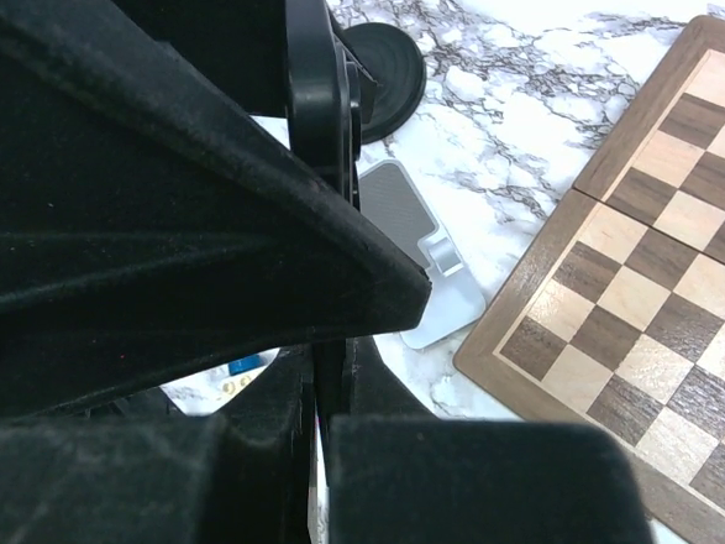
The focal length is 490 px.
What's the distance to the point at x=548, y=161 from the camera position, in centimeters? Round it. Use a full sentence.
The photo places the point at x=548, y=161 at a depth of 36 centimetres.
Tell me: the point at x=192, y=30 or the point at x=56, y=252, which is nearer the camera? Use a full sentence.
Of the point at x=192, y=30 and the point at x=56, y=252, the shallower in depth is the point at x=56, y=252.
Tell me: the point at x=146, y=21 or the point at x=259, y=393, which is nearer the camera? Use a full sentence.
In the comparison between the point at x=146, y=21 and the point at x=259, y=393, the closer to the camera is the point at x=259, y=393.
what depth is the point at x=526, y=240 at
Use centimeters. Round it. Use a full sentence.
The z-distance from the camera to the point at x=526, y=240 is 35 centimetres.
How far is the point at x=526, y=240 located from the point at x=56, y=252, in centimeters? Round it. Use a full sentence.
Taking depth into account, the point at x=526, y=240 and the point at x=56, y=252 are 33 centimetres apart.
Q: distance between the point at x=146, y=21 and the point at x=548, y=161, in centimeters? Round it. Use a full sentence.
The actual distance between the point at x=146, y=21 and the point at x=548, y=161 is close to 31 centimetres.
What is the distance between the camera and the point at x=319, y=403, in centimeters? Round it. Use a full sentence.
Seen from the camera, the point at x=319, y=403 lies at a depth of 10 centimetres.
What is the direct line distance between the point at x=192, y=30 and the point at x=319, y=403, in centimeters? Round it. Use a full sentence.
The real-world distance between the point at x=192, y=30 and the point at x=319, y=403 is approximately 10 centimetres.
